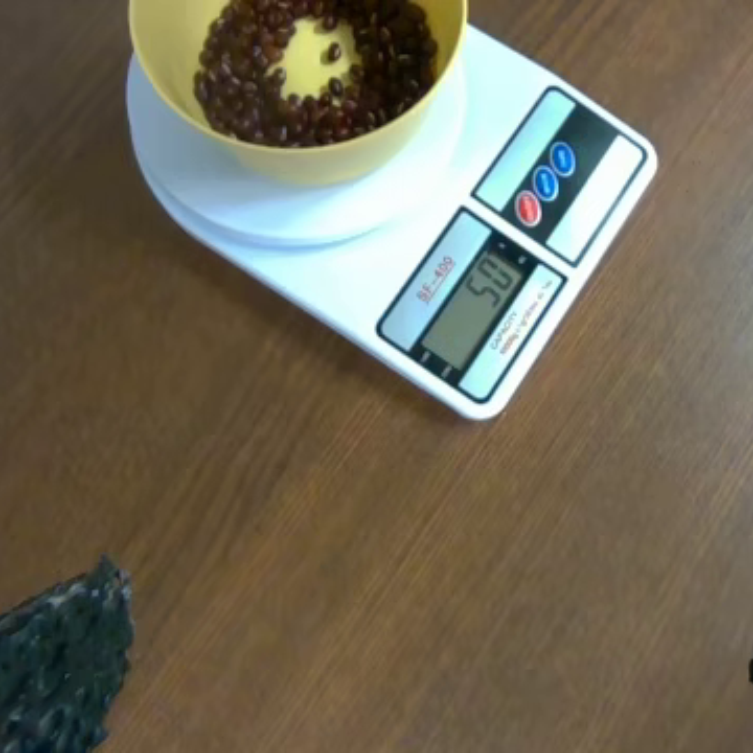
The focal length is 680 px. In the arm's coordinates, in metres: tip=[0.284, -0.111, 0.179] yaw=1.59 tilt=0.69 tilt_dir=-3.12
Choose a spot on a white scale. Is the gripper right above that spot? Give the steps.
White scale: pixel (438, 254)
Going straight down, the gripper lands at: (453, 568)
Gap right in the picture ≈ -0.007 m
Gap up in the picture ≈ 0.129 m
Picture right, in the arm's axes = (cos(yaw), sin(yaw)) = (cos(1.59), sin(1.59)) = (-0.019, 1.000)
Picture up, in the arm's axes = (-sin(yaw), cos(yaw)) = (-1.000, -0.019)
Move = gap right × picture right + gap up × picture up = -0.007 × (-0.019, 1.000) + 0.129 × (-1.000, -0.019) = (-0.129, -0.009) m
New position = tip + move = (0.284, -0.111) + (-0.129, -0.009) = (0.155, -0.120) m
Length of the move = √((-0.129)² + (-0.009)²) = 0.129 m
Lined up (within 0.02 m)? 0.129 ≥ 0.02, so no
